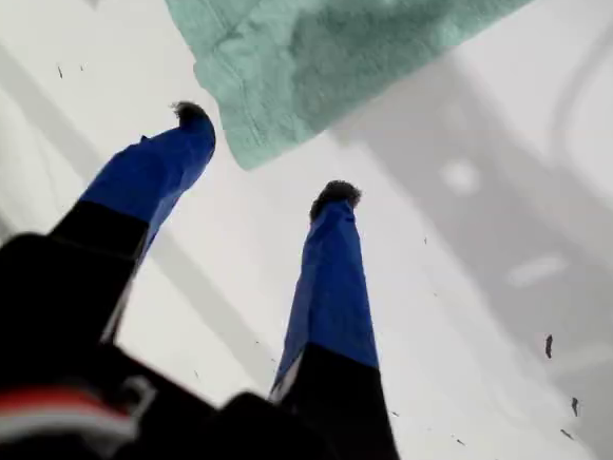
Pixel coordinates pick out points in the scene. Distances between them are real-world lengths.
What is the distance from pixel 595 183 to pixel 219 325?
8.94 inches

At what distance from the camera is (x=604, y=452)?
220 mm

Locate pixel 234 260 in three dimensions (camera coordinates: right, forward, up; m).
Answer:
(-0.040, 0.290, -0.017)

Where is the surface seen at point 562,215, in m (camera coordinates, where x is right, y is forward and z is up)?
(0.091, 0.184, 0.005)

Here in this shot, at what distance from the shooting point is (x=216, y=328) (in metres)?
0.329

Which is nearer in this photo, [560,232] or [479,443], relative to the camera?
[560,232]

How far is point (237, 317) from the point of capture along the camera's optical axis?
0.312 m

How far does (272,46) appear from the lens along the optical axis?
213mm

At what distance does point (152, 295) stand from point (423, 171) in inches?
8.60

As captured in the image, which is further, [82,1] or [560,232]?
[82,1]

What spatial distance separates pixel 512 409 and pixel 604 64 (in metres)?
0.154

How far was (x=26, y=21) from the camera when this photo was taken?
0.287 meters

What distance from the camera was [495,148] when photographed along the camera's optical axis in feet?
0.610

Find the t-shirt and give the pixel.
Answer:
(347, 41)

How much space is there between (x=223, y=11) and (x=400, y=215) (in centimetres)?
11.3

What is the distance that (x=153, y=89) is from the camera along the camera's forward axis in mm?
261

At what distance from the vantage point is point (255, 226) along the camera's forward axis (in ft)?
0.882
